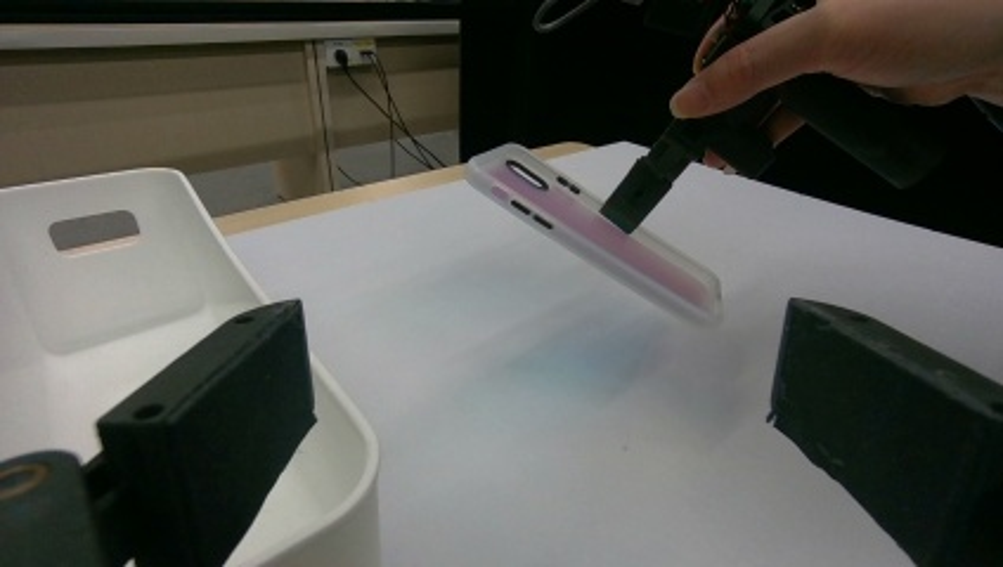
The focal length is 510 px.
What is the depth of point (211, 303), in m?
0.32
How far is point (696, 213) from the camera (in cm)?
52.0
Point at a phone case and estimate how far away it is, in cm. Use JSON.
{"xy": [531, 190], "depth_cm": 27.1}
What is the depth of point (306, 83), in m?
1.67
